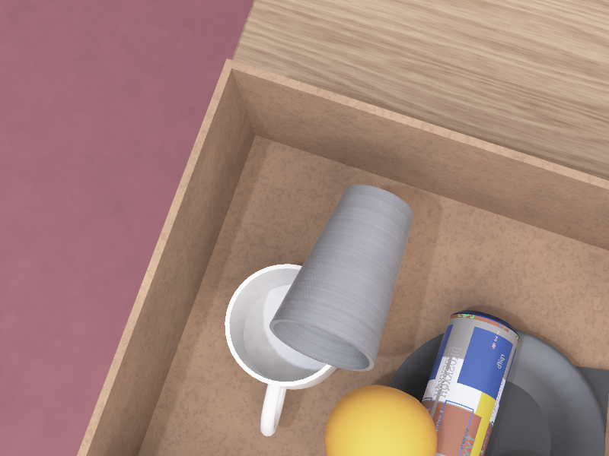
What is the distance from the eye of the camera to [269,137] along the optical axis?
84.1cm

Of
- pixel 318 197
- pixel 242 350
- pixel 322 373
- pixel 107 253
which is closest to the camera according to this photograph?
pixel 322 373

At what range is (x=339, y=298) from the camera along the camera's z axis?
0.654 metres

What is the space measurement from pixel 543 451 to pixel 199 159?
341mm

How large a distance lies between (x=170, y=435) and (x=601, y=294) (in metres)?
0.356

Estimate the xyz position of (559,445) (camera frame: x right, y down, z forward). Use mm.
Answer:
(190, 163, 773)

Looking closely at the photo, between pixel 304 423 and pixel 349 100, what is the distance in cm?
27.1

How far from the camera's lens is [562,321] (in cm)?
81.0

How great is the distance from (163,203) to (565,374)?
104.7 centimetres

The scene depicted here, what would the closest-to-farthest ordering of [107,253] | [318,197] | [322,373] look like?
[322,373] → [318,197] → [107,253]

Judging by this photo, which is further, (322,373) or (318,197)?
(318,197)

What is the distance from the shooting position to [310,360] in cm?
81.0

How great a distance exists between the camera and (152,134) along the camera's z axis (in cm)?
174.2

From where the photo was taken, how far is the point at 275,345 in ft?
2.669

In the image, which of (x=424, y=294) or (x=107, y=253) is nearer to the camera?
(x=424, y=294)

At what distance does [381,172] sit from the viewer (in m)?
0.824

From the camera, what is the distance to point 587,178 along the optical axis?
2.165 feet

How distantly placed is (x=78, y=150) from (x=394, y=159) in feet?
3.520

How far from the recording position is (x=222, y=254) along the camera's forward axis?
0.833 m

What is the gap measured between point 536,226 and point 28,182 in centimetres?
112.3

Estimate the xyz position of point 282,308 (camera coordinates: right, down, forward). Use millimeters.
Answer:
(-15, 52, 668)

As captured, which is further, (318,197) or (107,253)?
(107,253)

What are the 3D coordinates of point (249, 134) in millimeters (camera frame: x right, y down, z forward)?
(-44, -75, 820)
